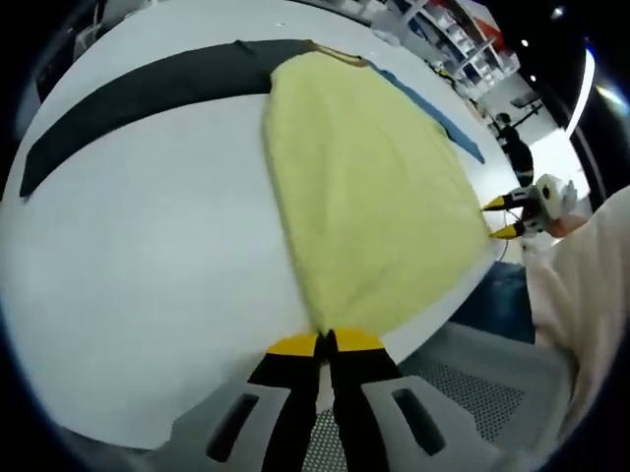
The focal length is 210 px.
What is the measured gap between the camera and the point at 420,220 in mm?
201

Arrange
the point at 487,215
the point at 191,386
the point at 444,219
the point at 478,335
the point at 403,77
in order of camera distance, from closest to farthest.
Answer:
1. the point at 191,386
2. the point at 478,335
3. the point at 444,219
4. the point at 487,215
5. the point at 403,77

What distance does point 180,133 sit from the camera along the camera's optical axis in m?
0.123

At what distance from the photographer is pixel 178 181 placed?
0.114m

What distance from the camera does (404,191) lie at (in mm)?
203

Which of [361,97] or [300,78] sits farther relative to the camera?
[361,97]

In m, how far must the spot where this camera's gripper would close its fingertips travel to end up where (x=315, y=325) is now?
0.007

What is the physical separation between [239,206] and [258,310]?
0.217 feet

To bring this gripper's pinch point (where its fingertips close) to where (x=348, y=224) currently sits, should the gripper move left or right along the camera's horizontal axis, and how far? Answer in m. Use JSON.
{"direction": "right", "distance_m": 0.025}

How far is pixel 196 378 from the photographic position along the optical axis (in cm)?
8.4

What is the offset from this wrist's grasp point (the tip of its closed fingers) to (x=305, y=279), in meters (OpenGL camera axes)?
(-0.006, 0.022, -0.008)

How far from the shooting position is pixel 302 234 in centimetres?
14.1

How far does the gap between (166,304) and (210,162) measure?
0.323ft

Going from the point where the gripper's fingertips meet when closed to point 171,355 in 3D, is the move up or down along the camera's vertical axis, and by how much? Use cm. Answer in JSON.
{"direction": "down", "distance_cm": 1.8}

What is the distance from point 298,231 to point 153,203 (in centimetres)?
10.3

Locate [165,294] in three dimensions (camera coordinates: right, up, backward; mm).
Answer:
(-88, -33, -93)

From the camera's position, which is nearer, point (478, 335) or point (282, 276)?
point (282, 276)

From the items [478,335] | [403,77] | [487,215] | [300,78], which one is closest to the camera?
[478,335]

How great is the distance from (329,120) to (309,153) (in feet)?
0.193

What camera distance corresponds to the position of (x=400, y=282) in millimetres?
164

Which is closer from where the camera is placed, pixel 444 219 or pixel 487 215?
pixel 444 219

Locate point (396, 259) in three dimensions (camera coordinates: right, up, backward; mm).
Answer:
(66, -20, -169)

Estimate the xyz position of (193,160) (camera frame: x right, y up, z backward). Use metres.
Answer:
(-0.089, 0.054, -0.122)

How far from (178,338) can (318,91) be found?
262mm

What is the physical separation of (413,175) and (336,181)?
116 millimetres

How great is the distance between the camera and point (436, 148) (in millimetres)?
287

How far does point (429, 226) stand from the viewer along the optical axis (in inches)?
8.09
